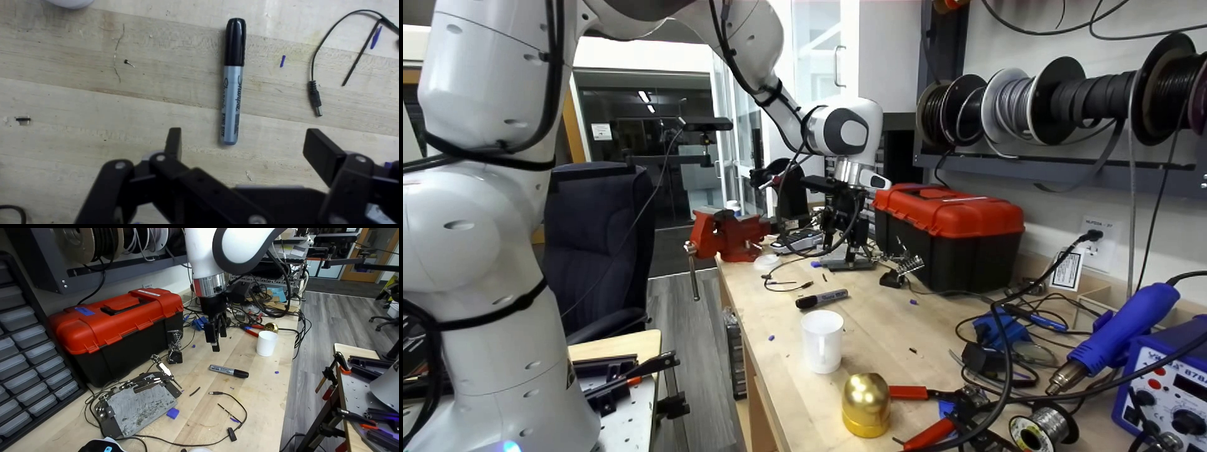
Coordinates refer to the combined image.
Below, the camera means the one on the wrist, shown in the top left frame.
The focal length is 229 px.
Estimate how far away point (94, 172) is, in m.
0.277
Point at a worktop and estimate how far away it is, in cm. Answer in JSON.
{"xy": [171, 77], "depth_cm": 26.7}
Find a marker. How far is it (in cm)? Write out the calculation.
Location: (232, 82)
Edges: (229, 145), (236, 17)
Span in the image = √((236 − 229)² + (145 − 17)²) = 128 px
True span ≈ 13.8 cm
Distance = focal length × true span / span in the image = 229 × 13.8 / 128 = 24.7 cm
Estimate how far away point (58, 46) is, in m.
0.259
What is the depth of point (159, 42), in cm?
26.1
